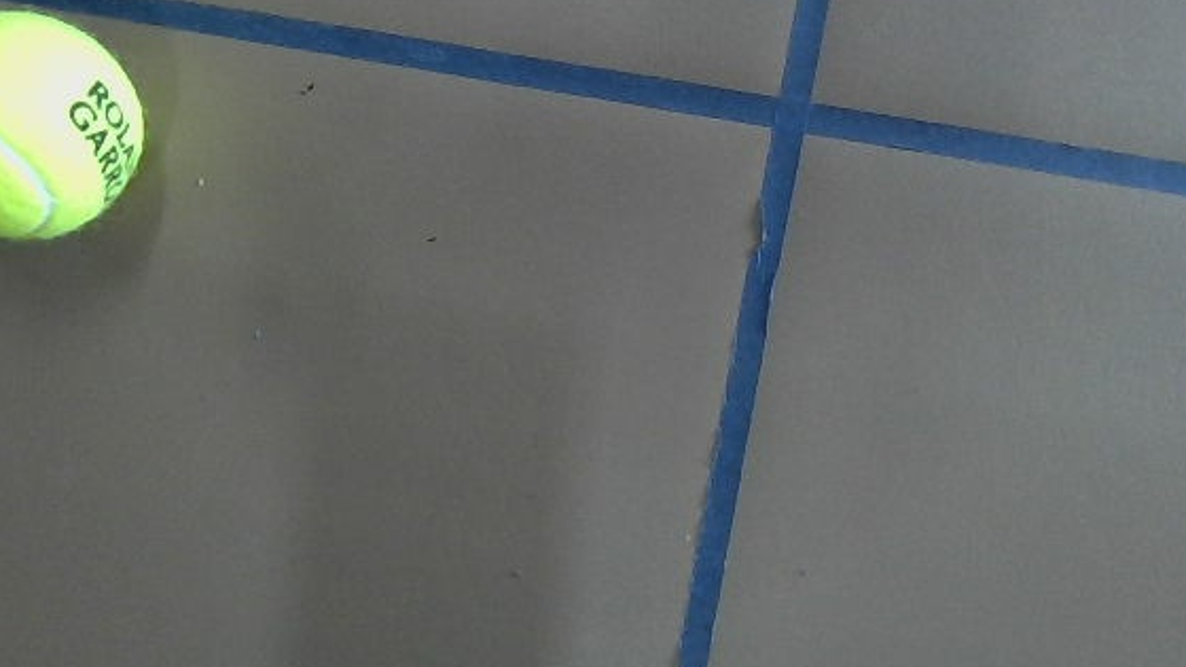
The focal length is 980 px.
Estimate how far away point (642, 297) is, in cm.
32.2
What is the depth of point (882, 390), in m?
0.318
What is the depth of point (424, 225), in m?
0.326
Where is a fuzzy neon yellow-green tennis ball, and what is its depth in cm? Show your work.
Pixel: (34, 111)
Edge pixels: (36, 13), (36, 238)
Size in pixels = 238 - 13 = 225 px
Physical size ≈ 6.6 cm
Depth = focal length * physical size / size in pixels = 980 * 6.6 / 225 = 28.7 cm
